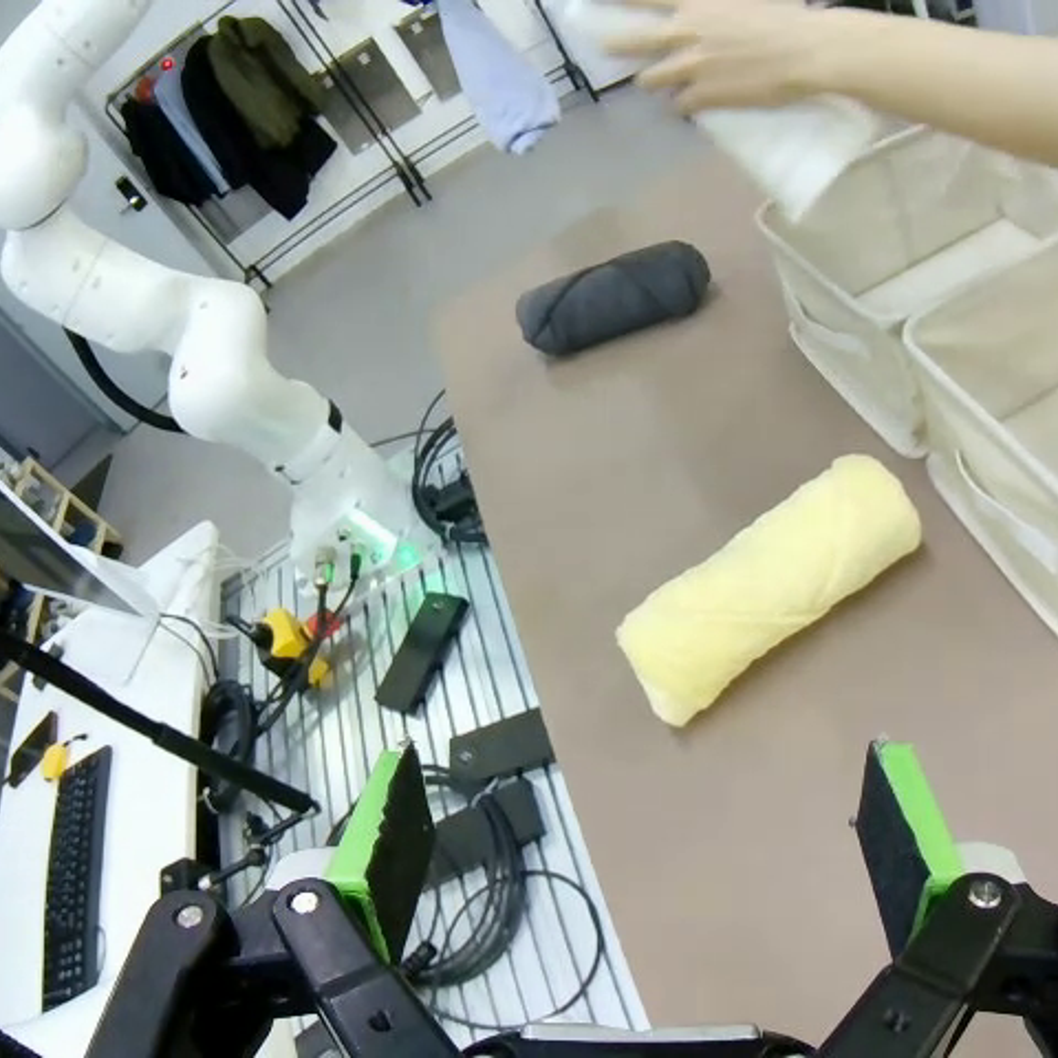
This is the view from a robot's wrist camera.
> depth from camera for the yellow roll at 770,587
Around 20.4in.
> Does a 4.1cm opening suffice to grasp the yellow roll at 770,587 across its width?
no
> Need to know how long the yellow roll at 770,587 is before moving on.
Looks like 8.6in.
